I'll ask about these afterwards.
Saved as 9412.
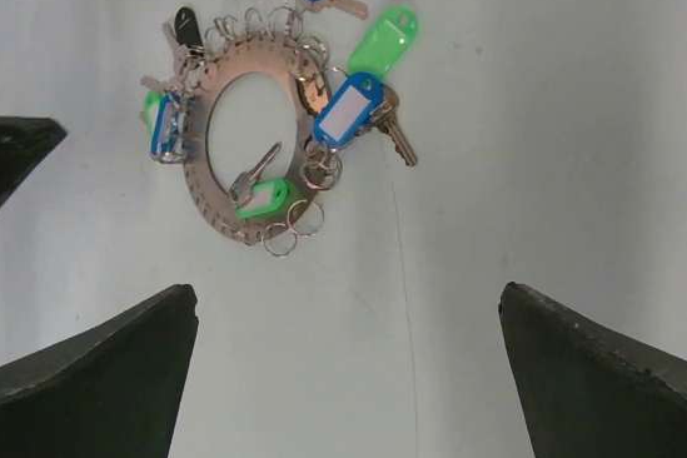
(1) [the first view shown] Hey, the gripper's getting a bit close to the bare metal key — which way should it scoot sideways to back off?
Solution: Right
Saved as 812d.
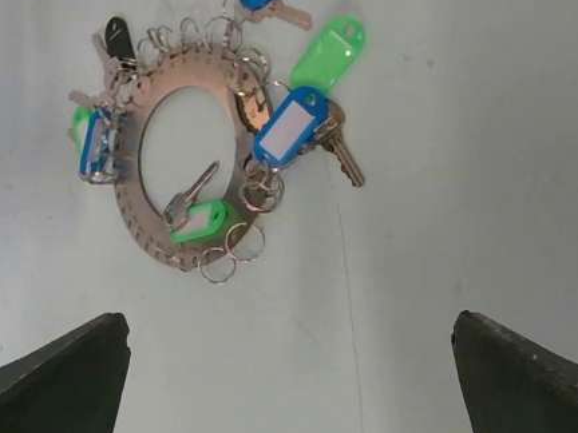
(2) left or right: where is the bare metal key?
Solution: Left
